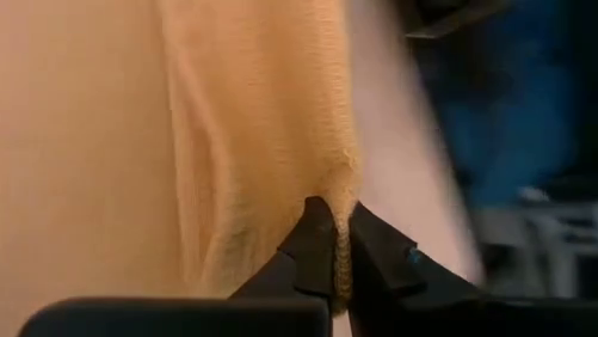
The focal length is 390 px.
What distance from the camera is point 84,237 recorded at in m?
0.103

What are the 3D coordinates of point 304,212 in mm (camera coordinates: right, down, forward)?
(2, 11, 99)

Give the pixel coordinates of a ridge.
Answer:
(271, 117)

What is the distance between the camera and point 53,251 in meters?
0.099

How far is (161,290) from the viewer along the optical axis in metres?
0.112

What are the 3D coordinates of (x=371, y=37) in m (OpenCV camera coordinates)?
(0.034, -0.061, 0.178)

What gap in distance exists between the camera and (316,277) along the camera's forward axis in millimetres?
65

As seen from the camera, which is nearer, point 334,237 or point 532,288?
point 334,237

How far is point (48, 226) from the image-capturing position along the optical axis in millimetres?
99

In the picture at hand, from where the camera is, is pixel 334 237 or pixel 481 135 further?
pixel 481 135

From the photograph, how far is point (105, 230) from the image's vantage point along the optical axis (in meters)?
0.106

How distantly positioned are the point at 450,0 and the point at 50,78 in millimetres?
162

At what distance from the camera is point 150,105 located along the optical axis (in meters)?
0.117

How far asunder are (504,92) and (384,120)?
68mm

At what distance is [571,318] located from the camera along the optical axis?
35 millimetres

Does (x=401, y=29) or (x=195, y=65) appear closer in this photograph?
(x=195, y=65)

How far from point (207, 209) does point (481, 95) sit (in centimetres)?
15.3

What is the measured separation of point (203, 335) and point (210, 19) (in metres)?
0.116
